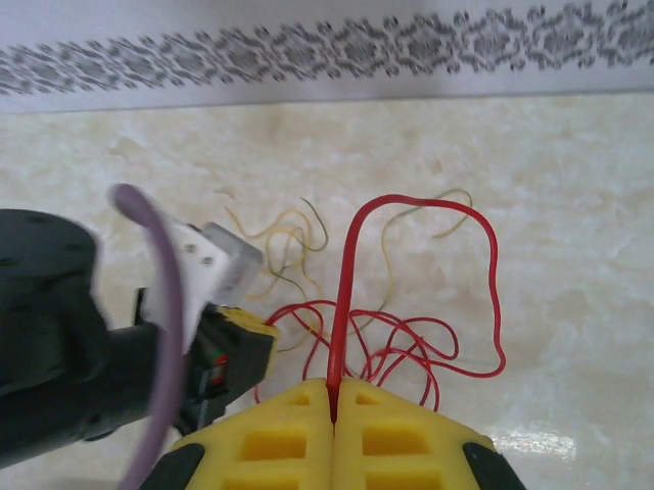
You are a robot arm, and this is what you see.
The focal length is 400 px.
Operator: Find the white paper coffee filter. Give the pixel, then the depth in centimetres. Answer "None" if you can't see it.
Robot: None
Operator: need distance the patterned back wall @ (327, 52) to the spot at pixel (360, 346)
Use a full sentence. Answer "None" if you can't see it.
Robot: The segment joining the patterned back wall @ (327, 52) and the spot at pixel (360, 346) has a length of 28.4 cm.
